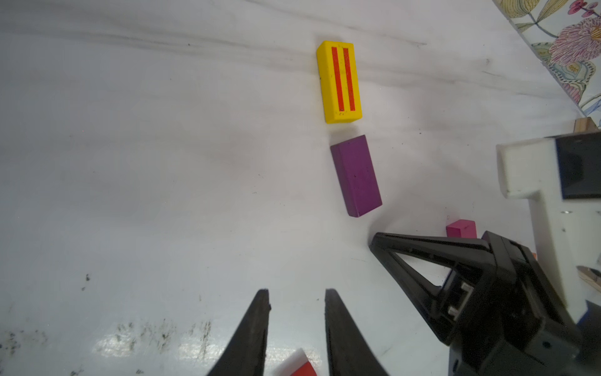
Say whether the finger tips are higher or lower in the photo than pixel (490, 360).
higher
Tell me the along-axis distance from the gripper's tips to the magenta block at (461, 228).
roughly 11.6 cm
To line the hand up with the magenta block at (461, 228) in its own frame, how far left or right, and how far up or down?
right: 17.4 cm; down: 5.3 cm
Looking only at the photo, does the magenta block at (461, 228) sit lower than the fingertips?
no
